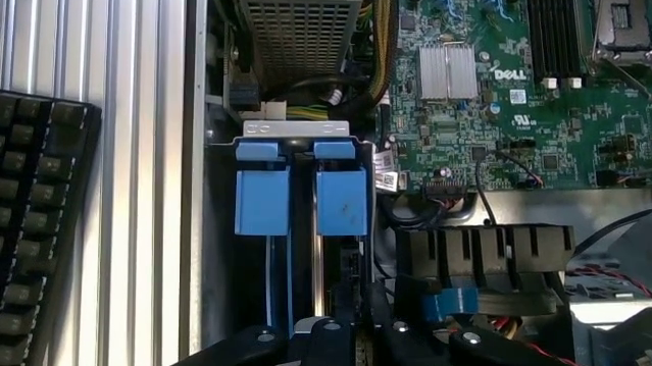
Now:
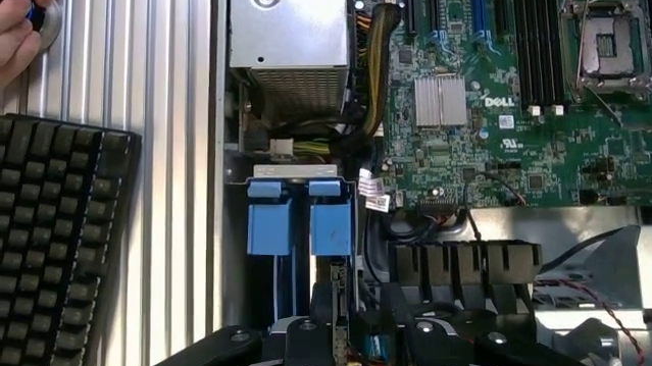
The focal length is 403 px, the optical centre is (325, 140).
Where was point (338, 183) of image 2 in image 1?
[350, 143]
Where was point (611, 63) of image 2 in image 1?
[626, 35]
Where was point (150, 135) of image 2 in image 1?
[112, 108]
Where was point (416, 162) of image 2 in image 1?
[421, 140]
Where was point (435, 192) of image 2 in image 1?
[442, 172]
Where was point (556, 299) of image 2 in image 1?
[587, 289]
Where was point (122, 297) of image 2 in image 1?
[75, 301]
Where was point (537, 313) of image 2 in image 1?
[571, 305]
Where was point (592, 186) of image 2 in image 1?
[609, 166]
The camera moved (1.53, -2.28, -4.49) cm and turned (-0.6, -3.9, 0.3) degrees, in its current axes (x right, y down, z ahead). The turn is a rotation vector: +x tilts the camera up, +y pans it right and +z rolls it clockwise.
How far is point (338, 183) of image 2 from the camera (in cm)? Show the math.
In image 1: (350, 143)
Lens distortion: small
Corrected for the turn = (350, 143) rotated by (0.6, 3.9, -0.3) degrees = (378, 139)
Shift in y = 139 - 183 = -44 px
Pixels from centre = 139 - 140 = -1 px
Depth = (focal length * move down - pixels from centre * move ahead) / shift = (403 * (-2.28) - (-1) * (-4.49)) / (-44) = (-918.84 - 4.49) / (-44) = -923.33 / (-44) = 21.0 cm
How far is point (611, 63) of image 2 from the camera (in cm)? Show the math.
In image 1: (626, 35)
Lens distortion: small
Corrected for the turn = (626, 35) rotated by (0.6, 3.9, -0.3) degrees = (671, 23)
Shift in x = 671 - 611 = 60 px
Pixels from centre = 671 - 325 = 346 px
Depth = (focal length * move right - pixels from centre * move ahead) / shift = (403 * 1.53 - 346 * (-4.49)) / 60 = (616.59 - (-1553.54)) / 60 = 2170.13 / 60 = 36.2 cm
